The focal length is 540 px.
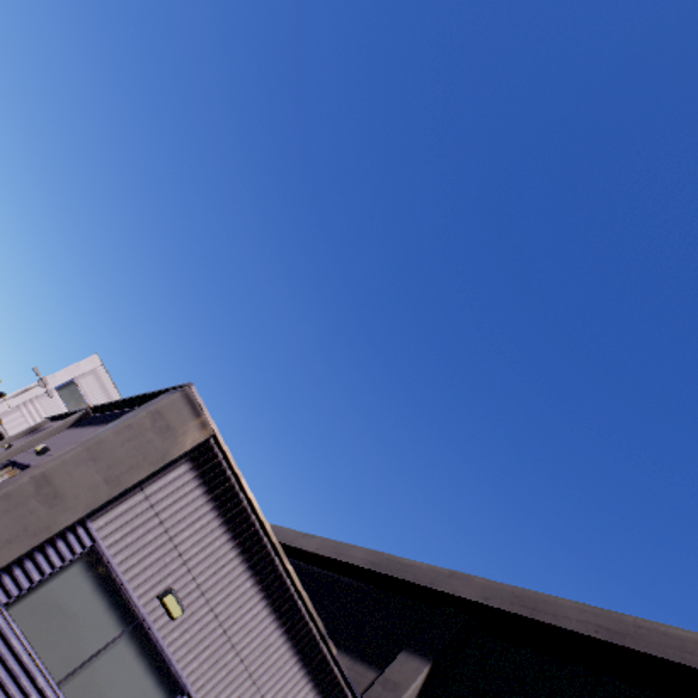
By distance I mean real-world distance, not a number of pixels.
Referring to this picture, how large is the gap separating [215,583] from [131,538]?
174cm

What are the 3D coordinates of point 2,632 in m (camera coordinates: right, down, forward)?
(-5.00, 4.08, 7.31)

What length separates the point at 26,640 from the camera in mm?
7520

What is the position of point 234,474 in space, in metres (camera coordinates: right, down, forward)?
(-2.13, 2.31, 9.71)

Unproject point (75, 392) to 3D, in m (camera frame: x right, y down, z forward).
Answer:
(-21.97, 3.56, 42.21)

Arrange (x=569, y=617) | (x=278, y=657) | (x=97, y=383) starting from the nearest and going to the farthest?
(x=278, y=657)
(x=569, y=617)
(x=97, y=383)

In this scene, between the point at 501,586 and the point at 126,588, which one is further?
the point at 501,586

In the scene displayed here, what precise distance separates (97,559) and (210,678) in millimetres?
2933

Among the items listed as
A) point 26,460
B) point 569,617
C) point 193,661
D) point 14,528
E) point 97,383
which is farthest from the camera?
point 97,383

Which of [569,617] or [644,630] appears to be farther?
[569,617]

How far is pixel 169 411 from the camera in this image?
9.06 m

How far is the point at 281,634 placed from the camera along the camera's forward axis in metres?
9.94

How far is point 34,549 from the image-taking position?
7579 millimetres

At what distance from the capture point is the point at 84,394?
4245cm

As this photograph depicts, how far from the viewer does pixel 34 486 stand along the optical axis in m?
7.67

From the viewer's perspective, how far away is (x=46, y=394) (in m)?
40.8

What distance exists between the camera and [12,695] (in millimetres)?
7260

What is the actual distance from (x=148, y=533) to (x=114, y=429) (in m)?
1.85

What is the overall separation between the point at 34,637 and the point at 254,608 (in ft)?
11.9

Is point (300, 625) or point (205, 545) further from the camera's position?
point (300, 625)

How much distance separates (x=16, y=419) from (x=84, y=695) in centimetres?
3773

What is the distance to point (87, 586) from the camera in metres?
8.17

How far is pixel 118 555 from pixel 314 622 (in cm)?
408
